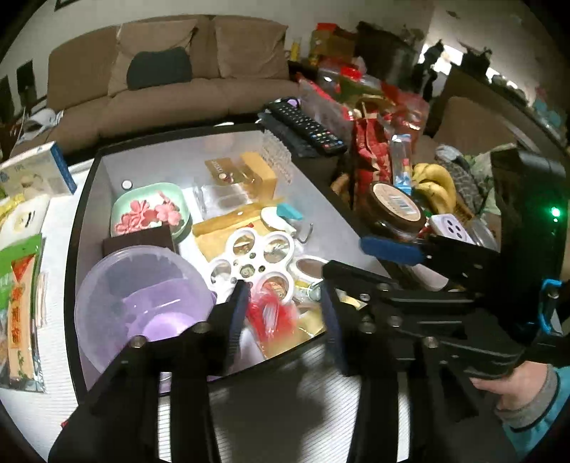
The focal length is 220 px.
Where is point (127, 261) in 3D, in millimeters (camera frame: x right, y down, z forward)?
(-131, 26, 150)

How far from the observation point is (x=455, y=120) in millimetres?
978

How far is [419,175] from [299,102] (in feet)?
1.001

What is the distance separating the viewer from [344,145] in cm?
33.0

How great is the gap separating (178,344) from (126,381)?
29mm

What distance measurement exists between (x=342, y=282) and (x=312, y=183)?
16.8 cm

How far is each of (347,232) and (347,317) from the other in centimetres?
15.9

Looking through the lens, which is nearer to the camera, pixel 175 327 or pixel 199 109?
pixel 175 327

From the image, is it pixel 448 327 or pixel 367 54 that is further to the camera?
pixel 367 54

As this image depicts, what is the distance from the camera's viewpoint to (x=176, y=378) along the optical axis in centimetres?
5.4

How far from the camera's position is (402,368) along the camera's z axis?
0.201 feet

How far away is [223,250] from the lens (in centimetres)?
29.2

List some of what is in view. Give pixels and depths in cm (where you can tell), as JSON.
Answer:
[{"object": "clear purple tub", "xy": [143, 299]}, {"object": "remote", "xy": [306, 125], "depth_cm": 34.9}, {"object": "container", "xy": [89, 199]}]

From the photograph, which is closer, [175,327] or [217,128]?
[175,327]

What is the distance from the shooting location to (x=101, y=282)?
0.131m

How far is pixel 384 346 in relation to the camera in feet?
0.216

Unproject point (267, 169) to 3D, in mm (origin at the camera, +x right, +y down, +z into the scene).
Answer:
(-27, -100, 351)

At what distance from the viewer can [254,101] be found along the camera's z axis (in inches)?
37.44
